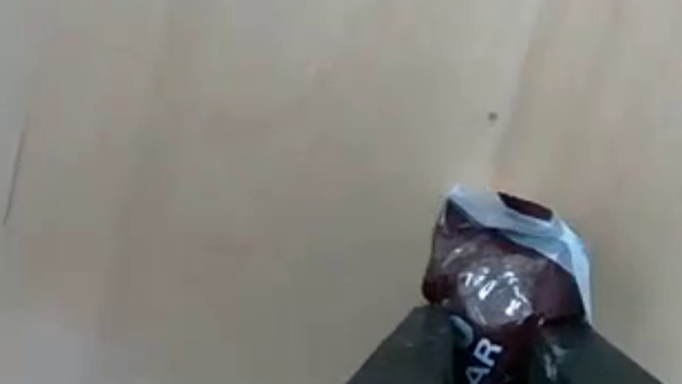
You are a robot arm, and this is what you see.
Question: Depth reading at the dark brown wrapped candy bar at pixel column 495, row 290? Report lengths in mm.
Answer: 89 millimeters from the camera.

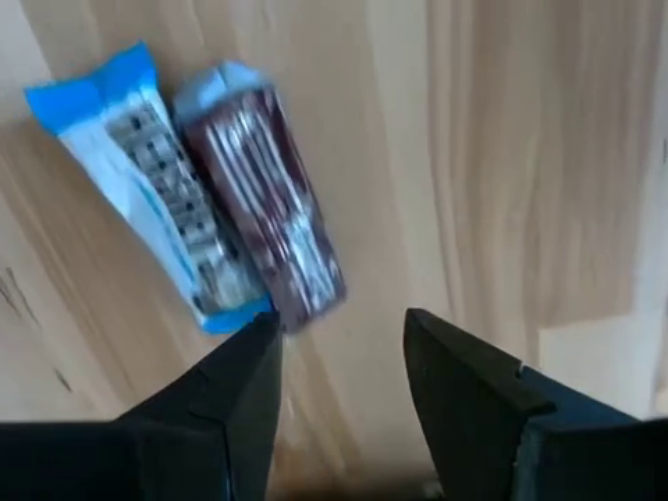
Question: Depth reading at the blue-and-white candy at pixel column 166, row 195? Report lengths in mm.
Answer: 125 millimeters from the camera.

